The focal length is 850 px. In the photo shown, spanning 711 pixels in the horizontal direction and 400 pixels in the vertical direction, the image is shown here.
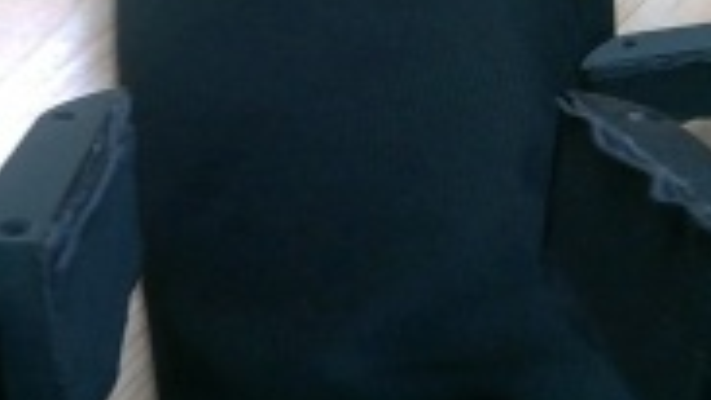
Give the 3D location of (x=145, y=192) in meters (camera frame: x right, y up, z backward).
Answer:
(-0.044, 0.002, -0.172)

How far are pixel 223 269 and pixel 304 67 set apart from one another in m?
0.048

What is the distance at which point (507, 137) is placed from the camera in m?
0.189

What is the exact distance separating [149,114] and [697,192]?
121 mm

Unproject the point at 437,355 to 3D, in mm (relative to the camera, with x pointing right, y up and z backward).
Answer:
(15, -30, -169)

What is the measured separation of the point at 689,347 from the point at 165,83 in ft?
0.413

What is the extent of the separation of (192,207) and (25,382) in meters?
0.098

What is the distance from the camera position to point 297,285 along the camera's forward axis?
0.169 meters

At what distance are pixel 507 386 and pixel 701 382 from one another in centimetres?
9.2

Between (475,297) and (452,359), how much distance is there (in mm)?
14

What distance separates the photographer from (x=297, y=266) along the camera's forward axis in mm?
170

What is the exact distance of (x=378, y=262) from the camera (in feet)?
0.566

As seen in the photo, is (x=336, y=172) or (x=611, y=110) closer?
(x=611, y=110)

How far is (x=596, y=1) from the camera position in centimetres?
22.3

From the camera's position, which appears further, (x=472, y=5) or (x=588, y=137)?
(x=472, y=5)

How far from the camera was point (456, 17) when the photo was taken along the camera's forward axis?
196mm

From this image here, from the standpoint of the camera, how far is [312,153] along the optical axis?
17.7cm

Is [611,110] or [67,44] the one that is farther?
[67,44]

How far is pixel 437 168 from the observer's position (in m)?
0.181

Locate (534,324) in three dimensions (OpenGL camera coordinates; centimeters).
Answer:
(3.5, -2.5, -17.6)

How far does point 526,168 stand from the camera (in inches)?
7.39
